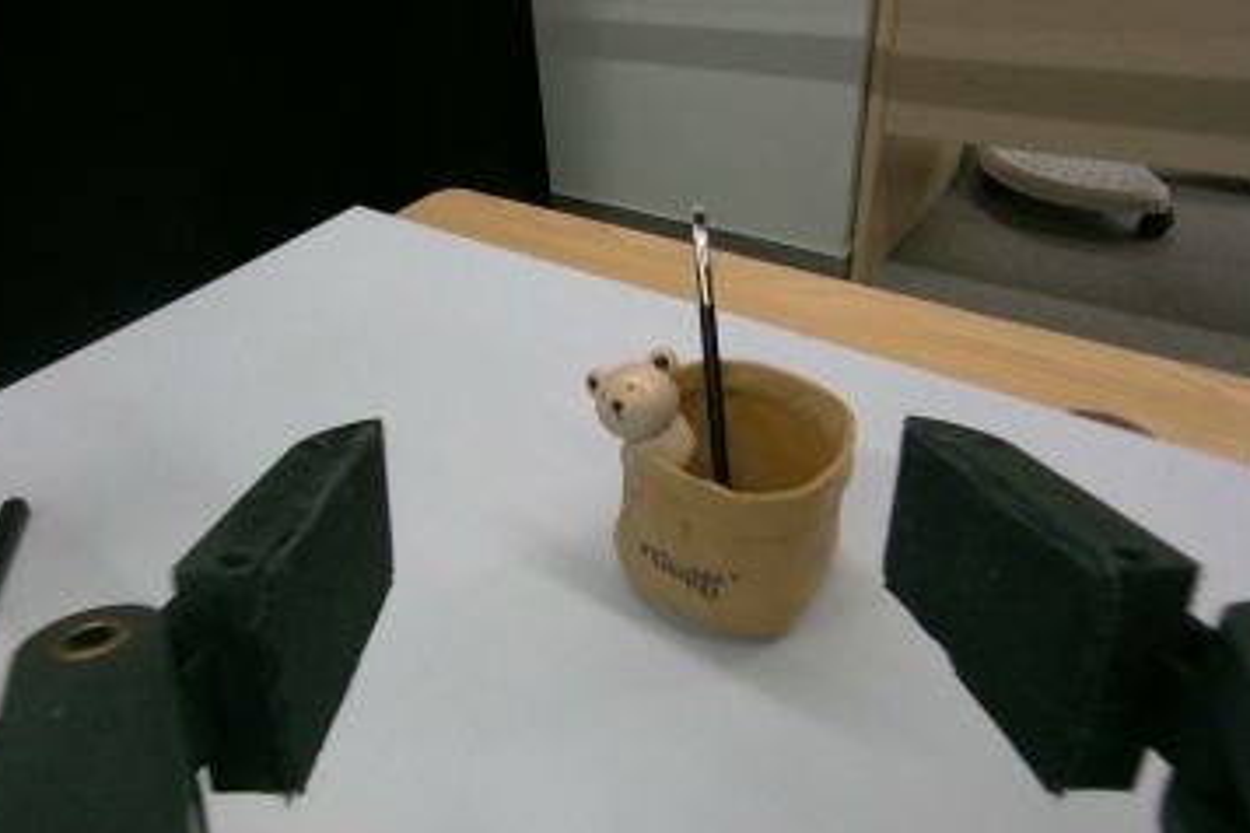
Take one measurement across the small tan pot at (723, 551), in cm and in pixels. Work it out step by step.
True size ~ 9.3 cm
Opposite edges: (681, 606), (797, 375)
Size in the image = sqrt((797 - 681)**2 + (606 - 375)**2) = 258 px
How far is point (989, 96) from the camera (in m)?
1.26
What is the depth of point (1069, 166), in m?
1.65
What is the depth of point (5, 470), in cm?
41.1
